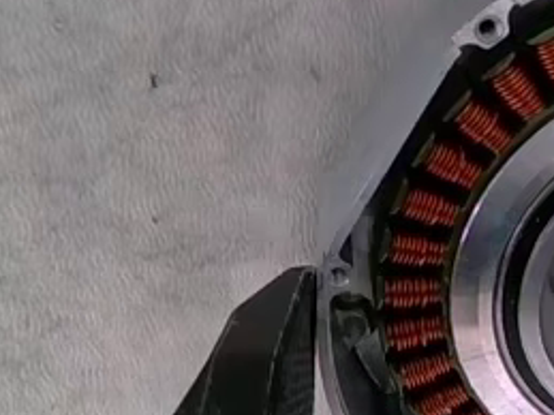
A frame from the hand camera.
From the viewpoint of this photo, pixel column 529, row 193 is 98mm away.
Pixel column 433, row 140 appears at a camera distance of 99mm.
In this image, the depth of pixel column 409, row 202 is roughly 106mm.
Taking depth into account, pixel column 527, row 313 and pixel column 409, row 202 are 20mm apart.
